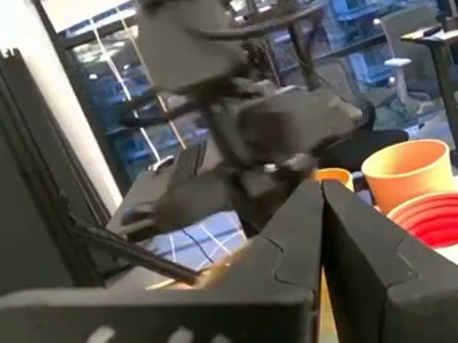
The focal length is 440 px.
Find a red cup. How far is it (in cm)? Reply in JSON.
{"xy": [450, 218], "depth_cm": 36.5}
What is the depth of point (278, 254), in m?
0.07
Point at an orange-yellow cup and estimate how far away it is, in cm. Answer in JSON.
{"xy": [392, 180], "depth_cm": 39.8}
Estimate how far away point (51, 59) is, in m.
3.53
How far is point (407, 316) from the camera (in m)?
0.05
